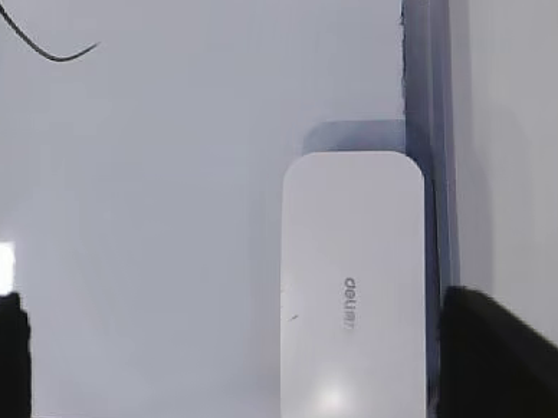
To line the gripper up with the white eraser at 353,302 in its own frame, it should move 5.4cm to the right and 9.3cm down.
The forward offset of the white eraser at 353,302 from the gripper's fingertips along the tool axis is 14.8cm.
